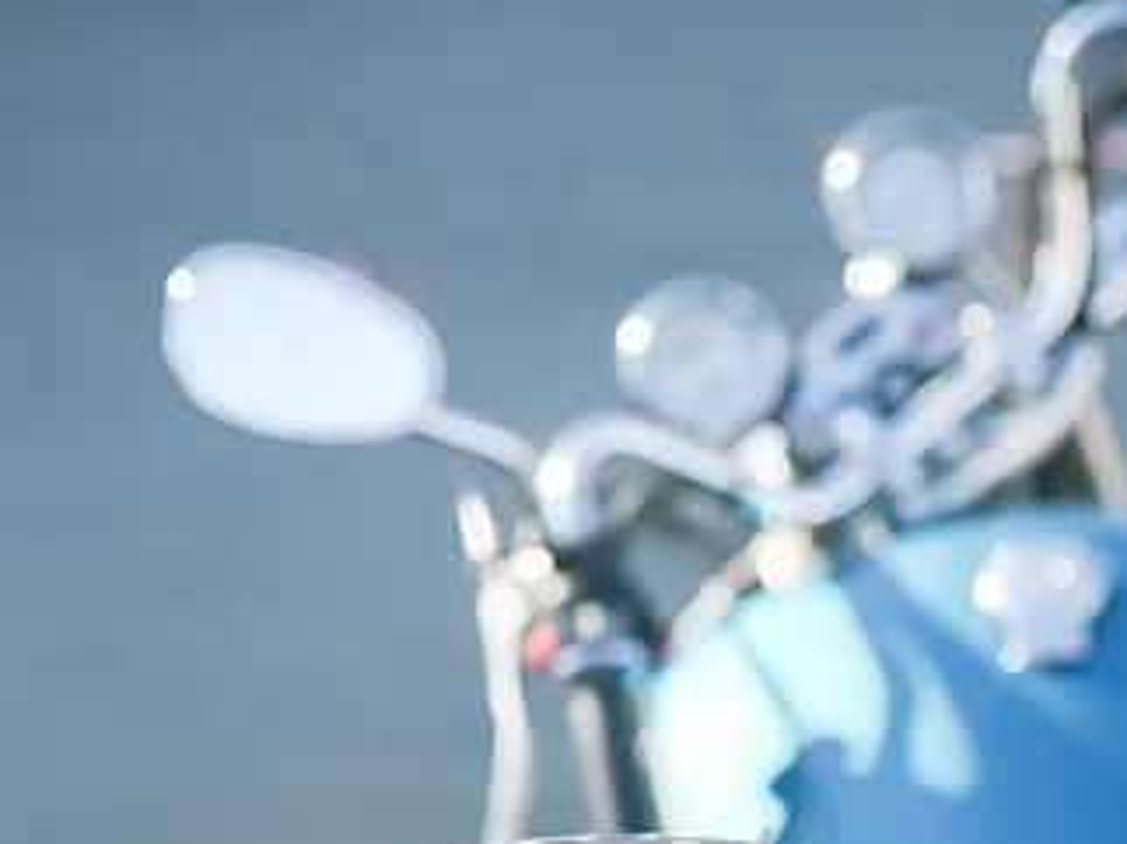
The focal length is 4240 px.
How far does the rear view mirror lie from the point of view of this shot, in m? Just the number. 1.78
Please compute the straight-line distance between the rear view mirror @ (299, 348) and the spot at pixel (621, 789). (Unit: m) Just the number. 0.25
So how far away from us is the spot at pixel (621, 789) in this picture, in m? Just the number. 1.88
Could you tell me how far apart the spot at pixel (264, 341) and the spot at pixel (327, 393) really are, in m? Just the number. 0.03
